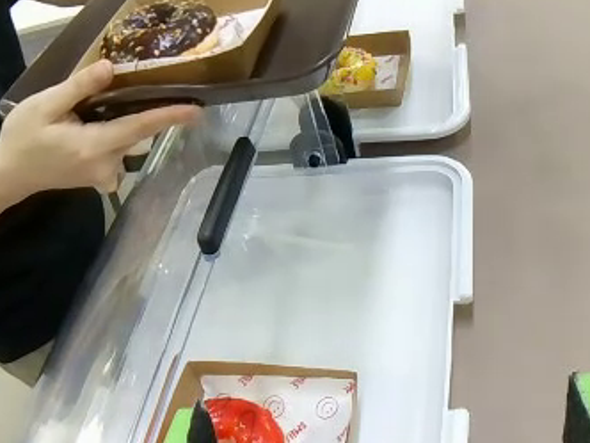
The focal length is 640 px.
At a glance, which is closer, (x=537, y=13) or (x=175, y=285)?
(x=175, y=285)

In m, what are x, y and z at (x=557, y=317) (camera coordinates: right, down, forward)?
(0.216, 0.080, 0.500)

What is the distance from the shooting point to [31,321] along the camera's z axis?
0.688m

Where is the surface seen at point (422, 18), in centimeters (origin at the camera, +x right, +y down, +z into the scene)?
(17.7, -28.5, 86.3)

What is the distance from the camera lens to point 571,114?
682 millimetres

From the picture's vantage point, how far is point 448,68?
76.8cm

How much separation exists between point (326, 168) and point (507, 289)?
21.9 cm

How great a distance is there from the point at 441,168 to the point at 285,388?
0.285 meters

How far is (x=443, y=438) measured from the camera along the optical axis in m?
0.435

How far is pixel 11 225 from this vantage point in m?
0.632

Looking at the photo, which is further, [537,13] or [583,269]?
[537,13]

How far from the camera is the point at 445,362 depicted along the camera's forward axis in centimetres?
48.1

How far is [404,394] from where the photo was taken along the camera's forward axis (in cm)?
46.5

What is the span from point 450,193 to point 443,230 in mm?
53

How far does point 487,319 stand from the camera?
507mm

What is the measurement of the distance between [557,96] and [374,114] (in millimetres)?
221

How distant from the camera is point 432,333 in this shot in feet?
1.641

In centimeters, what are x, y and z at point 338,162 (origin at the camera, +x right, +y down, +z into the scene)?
(4.5, -6.0, 66.1)

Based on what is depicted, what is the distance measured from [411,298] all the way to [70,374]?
0.967 feet

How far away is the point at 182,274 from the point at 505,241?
0.963 feet

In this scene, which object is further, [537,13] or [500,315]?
[537,13]
